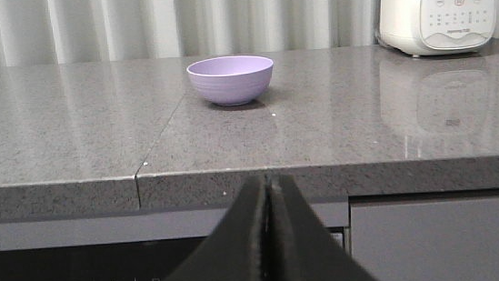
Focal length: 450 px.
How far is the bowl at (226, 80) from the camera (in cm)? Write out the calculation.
Physical size: about 11.6 cm
Endpoints: (190, 80), (269, 80)
Size in pixels = 269 - 190 = 79 px
Depth = focal length * physical size / size in pixels = 450 * 11.6 / 79 = 66.1 cm
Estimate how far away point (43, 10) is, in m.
1.093
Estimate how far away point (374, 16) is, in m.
1.071
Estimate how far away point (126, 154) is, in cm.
52.8
